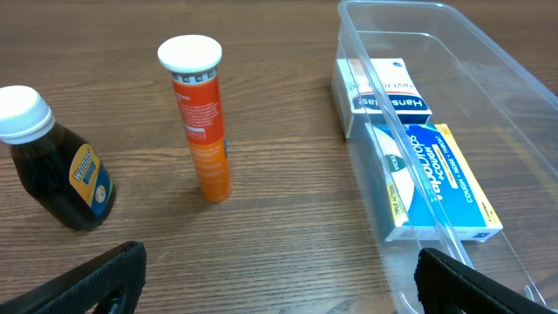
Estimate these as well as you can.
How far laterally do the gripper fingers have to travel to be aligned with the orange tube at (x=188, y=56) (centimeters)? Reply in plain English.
Compared with the fingertips, the orange tube at (x=188, y=56) sits off to the side by 4.8 centimeters to the left.

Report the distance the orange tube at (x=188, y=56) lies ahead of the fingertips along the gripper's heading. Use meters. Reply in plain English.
Looking down the gripper's axis, the fingertips are behind the orange tube at (x=188, y=56) by 0.089 meters.

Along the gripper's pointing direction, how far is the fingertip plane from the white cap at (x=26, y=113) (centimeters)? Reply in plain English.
Along the tool axis, the white cap at (x=26, y=113) sits beyond the tool tip by 8.0 centimeters.

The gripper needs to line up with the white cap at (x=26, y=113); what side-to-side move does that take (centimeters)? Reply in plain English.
Measured sideways from the fingers, the position of the white cap at (x=26, y=113) is 14.1 centimeters to the left.

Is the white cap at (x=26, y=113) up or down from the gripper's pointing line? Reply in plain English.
For pointing at the white cap at (x=26, y=113), the required vertical shift in gripper coordinates is up.

